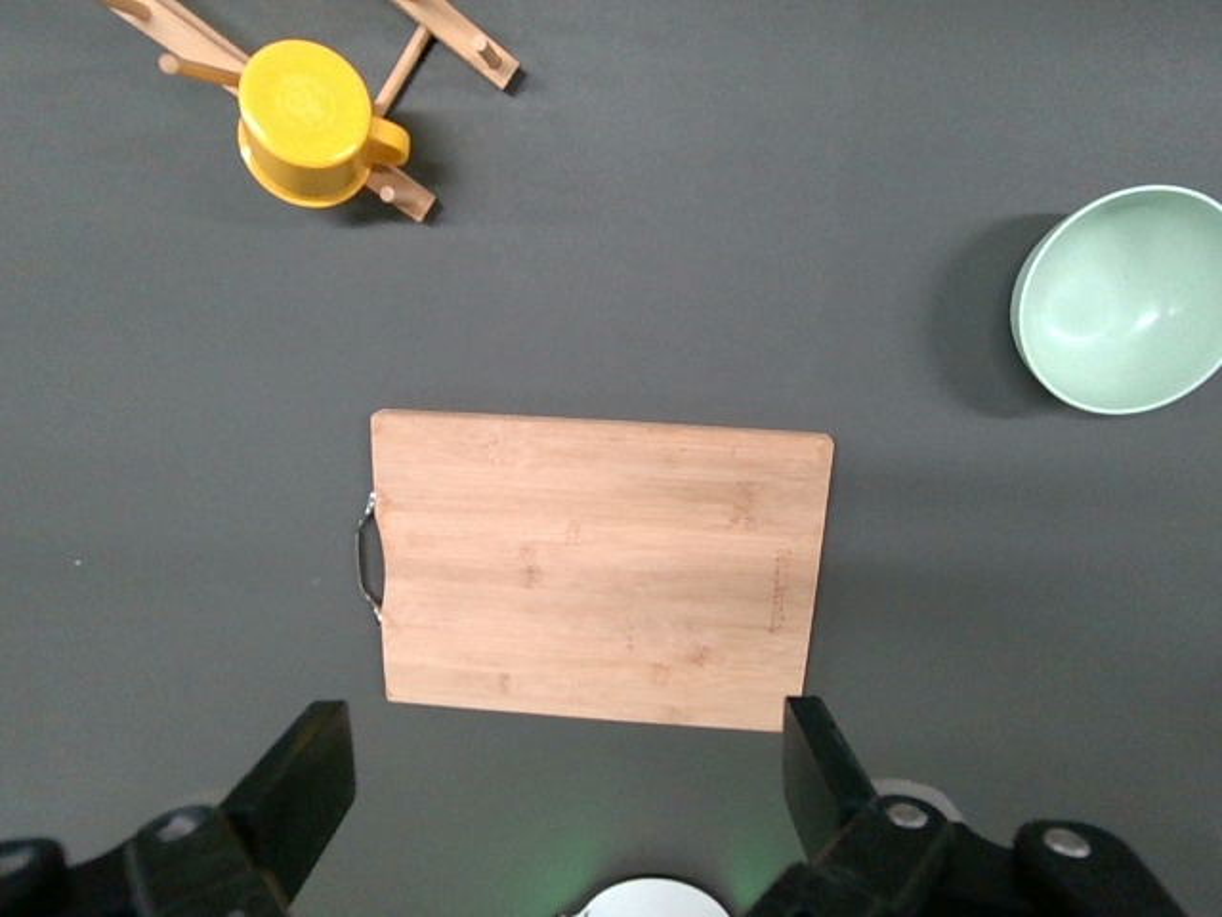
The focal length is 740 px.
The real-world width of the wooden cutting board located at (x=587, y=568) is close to 12.7in.
